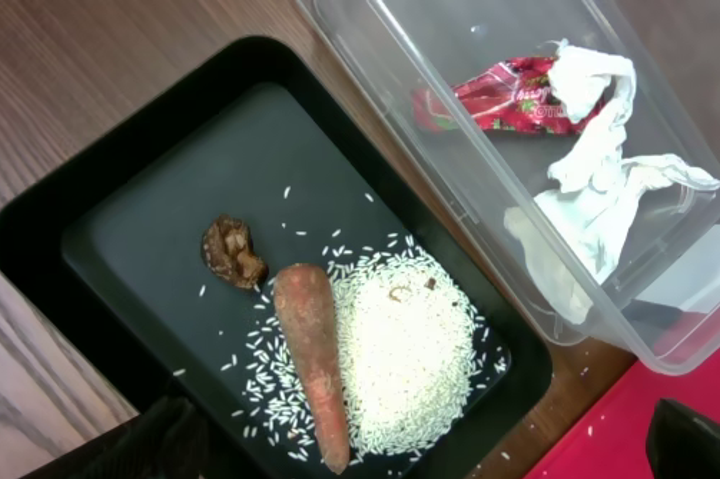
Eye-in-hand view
Check whether the end effector's approach axis comes within 2.3 cm of the small red wrapper at [490, 105].
(A) No (B) Yes
A
The small red wrapper at [490, 105] is how far from the camera?
(A) 48.6 cm (B) 19.2 cm (C) 30.5 cm
C
how far in front of the tool tip is the carrot-like stick at [315, 356], along the approach
(A) 14.1 cm (B) 46.3 cm (C) 25.6 cm
A
In which lateral direction, left or right, does the small brown food scrap at [232, 250] sit relative to the gripper?
(A) right (B) left
B
how much further does the gripper need to advance to be level with the small brown food scrap at [232, 250]
(A) 16.8 cm (B) 24.8 cm (C) 11.4 cm
A
